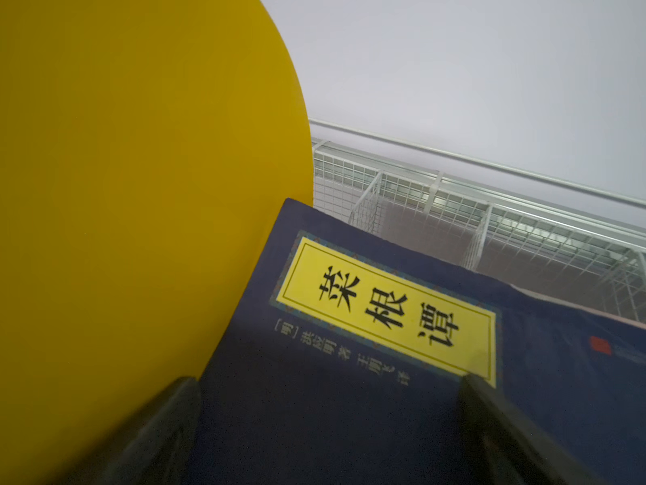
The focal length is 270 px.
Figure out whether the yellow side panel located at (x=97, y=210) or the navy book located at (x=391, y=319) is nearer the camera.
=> The yellow side panel
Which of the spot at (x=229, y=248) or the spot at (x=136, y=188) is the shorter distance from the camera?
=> The spot at (x=136, y=188)
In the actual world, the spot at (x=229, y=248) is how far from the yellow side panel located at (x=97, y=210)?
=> About 0.047 metres
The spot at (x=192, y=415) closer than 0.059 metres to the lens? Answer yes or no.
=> No
